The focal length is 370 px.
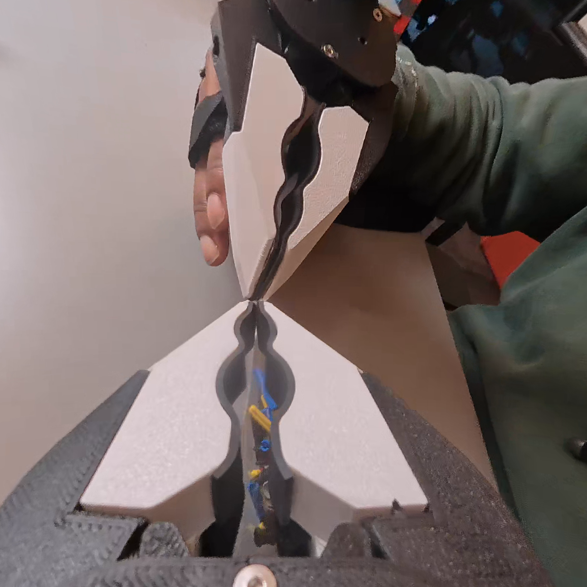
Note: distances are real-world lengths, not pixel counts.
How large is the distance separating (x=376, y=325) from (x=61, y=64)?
0.307 m

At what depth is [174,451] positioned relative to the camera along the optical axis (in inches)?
2.69

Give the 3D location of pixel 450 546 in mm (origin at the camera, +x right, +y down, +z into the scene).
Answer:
(25, 41, 57)

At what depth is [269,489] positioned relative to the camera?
170mm

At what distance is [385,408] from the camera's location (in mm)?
85

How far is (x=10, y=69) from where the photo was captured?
24.7 cm

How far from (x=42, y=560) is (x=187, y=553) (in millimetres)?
22

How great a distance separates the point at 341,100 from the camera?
0.187 m

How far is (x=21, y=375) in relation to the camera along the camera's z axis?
150 millimetres

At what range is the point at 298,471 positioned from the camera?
6.7 centimetres

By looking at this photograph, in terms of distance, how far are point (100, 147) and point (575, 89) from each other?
387 mm

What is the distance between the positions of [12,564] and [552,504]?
0.291m

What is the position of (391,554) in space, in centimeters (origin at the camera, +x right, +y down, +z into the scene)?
(1.5, 4.2, 5.5)

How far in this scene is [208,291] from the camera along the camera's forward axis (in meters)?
0.232

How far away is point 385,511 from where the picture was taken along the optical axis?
0.201 feet

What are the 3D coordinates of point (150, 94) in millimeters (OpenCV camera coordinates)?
(-120, -158, 312)
